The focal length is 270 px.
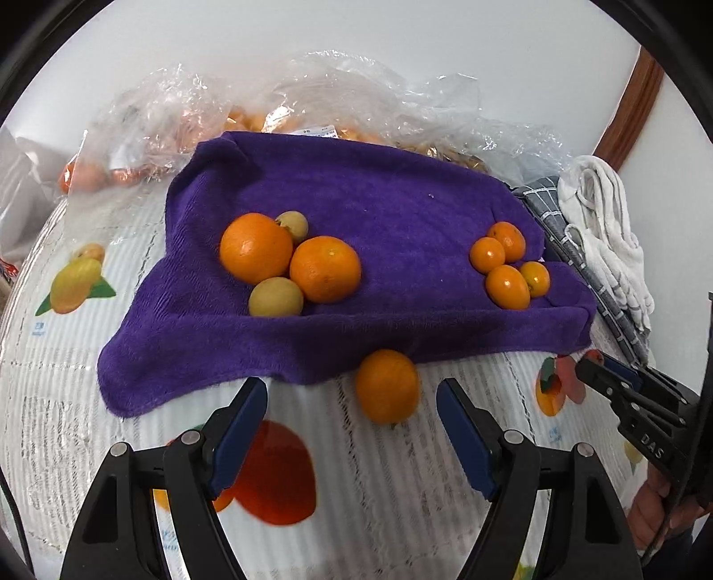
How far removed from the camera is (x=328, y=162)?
24.2 centimetres

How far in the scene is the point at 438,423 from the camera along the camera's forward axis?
0.457ft

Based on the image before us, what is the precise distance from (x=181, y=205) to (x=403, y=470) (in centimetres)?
20.9

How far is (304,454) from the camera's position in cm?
11.5

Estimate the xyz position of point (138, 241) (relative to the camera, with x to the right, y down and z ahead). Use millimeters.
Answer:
(-162, -51, 157)

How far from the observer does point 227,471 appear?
6.7 cm

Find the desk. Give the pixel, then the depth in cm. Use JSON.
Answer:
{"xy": [401, 500], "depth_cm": 11.1}

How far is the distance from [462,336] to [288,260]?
10.5 centimetres

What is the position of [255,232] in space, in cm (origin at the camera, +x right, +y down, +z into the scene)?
(-5.0, -3.9, 13.1)

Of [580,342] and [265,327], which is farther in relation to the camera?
[580,342]

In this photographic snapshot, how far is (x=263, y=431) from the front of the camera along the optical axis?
0.12 meters

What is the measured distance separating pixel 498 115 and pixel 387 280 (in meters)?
0.40

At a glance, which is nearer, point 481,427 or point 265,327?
point 481,427

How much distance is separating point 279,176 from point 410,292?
16.1 cm

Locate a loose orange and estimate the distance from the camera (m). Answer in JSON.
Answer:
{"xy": [387, 386], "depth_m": 0.118}

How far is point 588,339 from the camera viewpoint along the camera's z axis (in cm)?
20.2

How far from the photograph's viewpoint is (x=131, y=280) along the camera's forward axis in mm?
140

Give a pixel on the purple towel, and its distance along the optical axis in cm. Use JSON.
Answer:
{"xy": [357, 192], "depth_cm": 23.9}

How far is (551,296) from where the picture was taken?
0.22 meters

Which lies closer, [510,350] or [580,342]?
[510,350]
